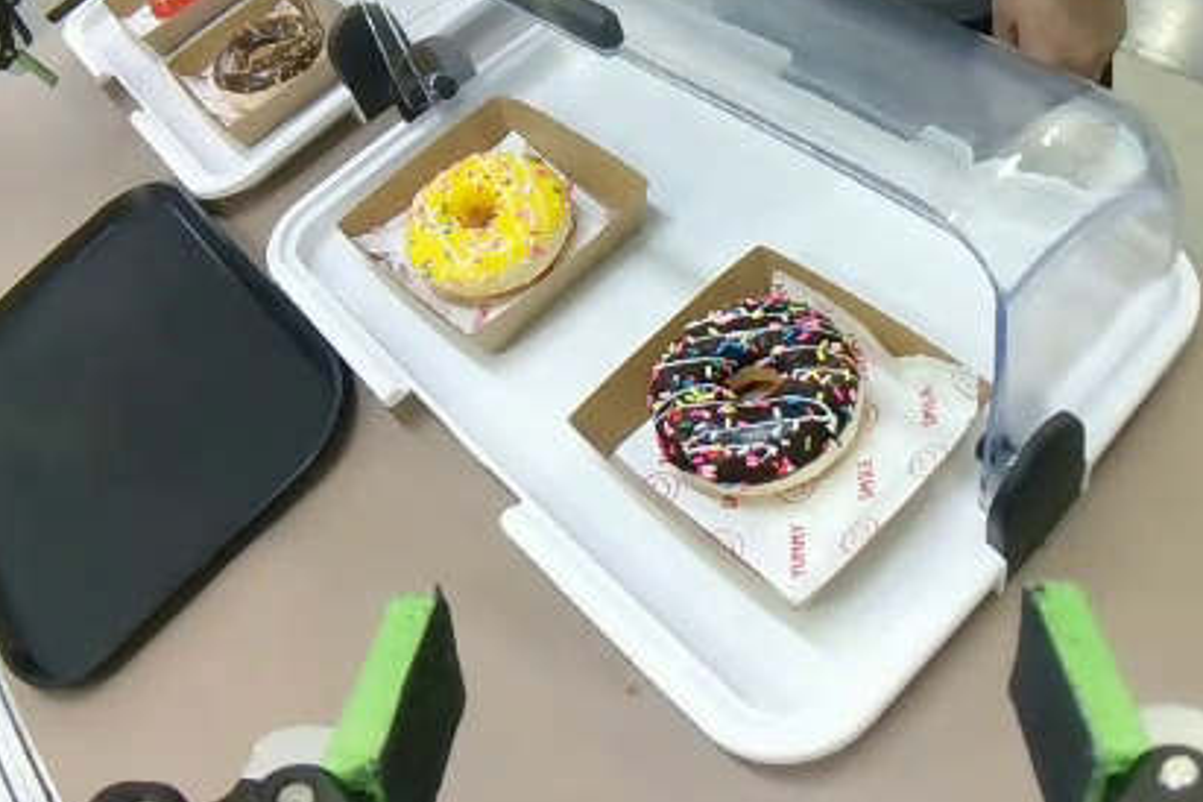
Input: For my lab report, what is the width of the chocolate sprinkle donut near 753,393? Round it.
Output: 0.09 m
